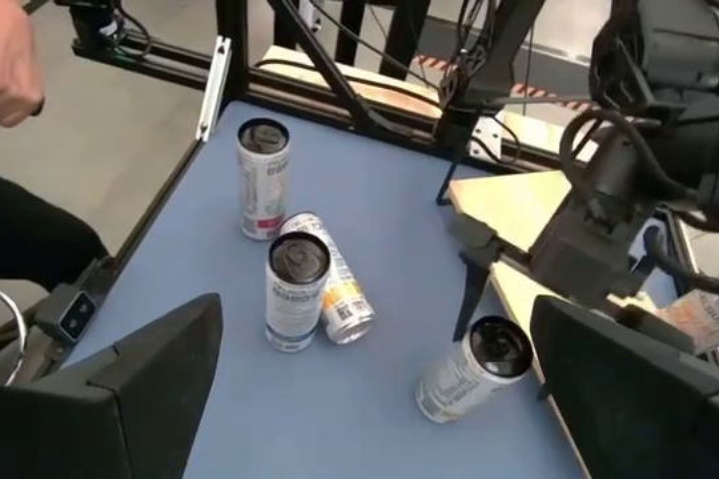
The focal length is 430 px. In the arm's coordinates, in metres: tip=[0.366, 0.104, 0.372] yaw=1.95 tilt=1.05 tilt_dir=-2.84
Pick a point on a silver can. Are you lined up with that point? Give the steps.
Silver can: pixel (264, 135)
Spot straight below the gripper: below the image
Error right in the image ≈ -0.067 m
Error up in the image ≈ 0.314 m
Image right, in the arm's axes = (cos(yaw), sin(yaw)) = (cos(1.95), sin(1.95)) = (-0.370, 0.929)
Image up, in the arm's axes = (-sin(yaw), cos(yaw)) = (-0.929, -0.370)
Move = error right × image right + error up × image up = -0.067 × (-0.370, 0.929) + 0.314 × (-0.929, -0.370) = (-0.267, -0.178) m
New position = tip + move = (0.366, 0.104) + (-0.267, -0.178) = (0.099, -0.074) m
Length of the move = √((-0.267)² + (-0.178)²) = 0.321 m
Lined up (within 0.02 m)? 0.321 ≥ 0.02, so no
